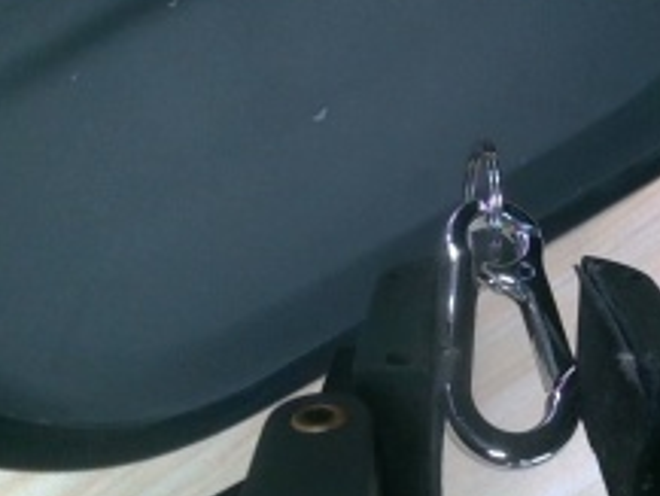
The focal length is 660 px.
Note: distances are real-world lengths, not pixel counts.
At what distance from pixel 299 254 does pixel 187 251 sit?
3.0 cm

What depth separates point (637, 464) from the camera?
7.3cm

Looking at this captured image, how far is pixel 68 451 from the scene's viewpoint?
18.2cm

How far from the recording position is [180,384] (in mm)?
194

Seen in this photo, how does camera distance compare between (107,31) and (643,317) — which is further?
(107,31)

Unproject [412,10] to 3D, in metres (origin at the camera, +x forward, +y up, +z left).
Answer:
(0.188, 0.067, -0.024)

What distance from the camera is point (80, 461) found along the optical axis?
17.9cm

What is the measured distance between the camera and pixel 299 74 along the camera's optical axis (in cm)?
18.9

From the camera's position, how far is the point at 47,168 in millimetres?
191

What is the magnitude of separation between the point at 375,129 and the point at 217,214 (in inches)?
1.97

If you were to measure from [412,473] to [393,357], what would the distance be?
14 millimetres

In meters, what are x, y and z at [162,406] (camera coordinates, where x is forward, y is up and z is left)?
(0.195, -0.045, 0.046)

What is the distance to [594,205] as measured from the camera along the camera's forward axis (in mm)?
191

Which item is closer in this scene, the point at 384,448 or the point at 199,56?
the point at 384,448

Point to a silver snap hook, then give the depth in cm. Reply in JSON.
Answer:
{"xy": [503, 348], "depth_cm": 19.4}

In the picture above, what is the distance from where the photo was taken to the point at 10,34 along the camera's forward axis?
18.9cm

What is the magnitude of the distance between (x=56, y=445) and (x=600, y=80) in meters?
0.183
